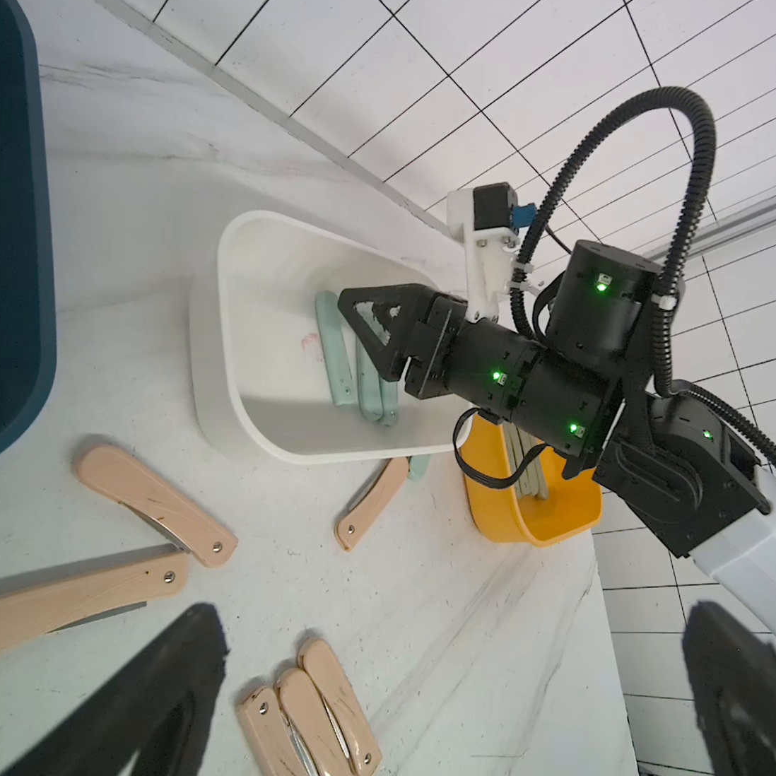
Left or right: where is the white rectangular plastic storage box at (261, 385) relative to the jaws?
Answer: left
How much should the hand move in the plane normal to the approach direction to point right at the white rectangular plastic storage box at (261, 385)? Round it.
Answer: 13 centimetres left; 9 centimetres down
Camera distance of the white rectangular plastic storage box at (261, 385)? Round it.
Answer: 35 centimetres
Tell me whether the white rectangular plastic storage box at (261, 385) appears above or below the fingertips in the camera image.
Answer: above
